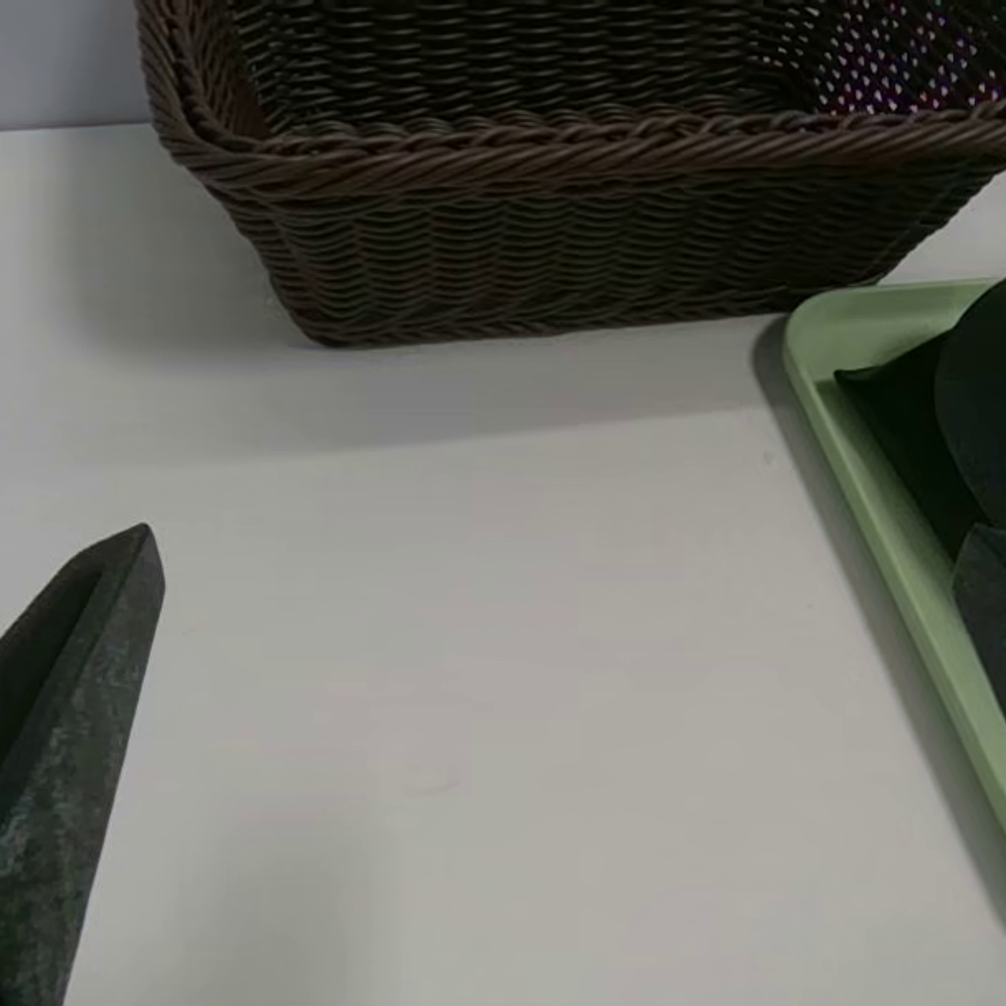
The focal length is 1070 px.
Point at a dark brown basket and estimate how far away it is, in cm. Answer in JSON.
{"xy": [498, 167], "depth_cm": 29.6}
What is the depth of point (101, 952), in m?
0.264
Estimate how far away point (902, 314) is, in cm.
40.2
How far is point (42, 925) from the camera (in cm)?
8.3
